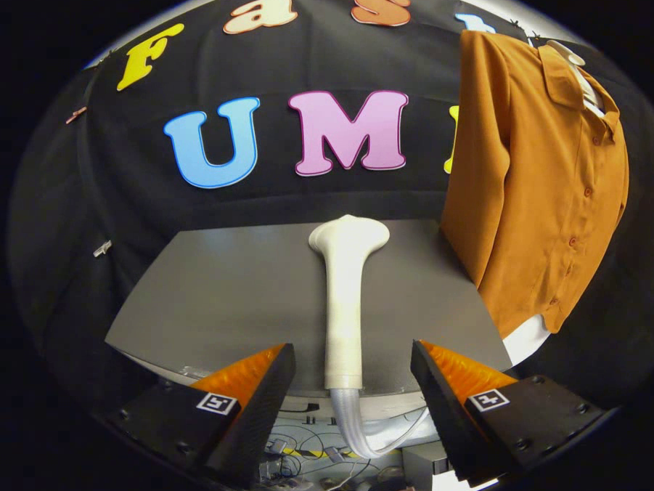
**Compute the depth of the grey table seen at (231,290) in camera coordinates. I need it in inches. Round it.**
12 in.

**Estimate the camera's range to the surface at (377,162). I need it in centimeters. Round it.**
69 cm.

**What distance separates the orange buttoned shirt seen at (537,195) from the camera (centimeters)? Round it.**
19 cm.

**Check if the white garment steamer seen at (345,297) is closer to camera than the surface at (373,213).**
Yes.

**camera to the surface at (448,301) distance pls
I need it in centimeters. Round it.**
25 cm.

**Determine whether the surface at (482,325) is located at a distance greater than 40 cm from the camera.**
No.

